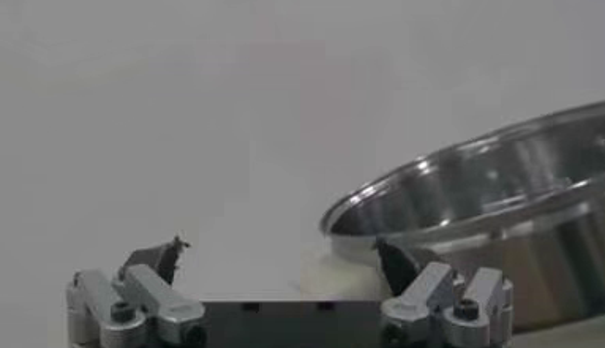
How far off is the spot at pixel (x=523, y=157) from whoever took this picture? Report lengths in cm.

approximately 54.0 centimetres

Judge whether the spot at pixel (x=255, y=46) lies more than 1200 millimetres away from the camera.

no

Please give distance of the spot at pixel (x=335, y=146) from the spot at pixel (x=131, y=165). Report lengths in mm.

approximately 281 millimetres

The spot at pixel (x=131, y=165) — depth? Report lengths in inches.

approximately 26.0 inches

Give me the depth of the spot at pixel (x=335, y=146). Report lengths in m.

approximately 0.740 metres

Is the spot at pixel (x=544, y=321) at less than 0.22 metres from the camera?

no

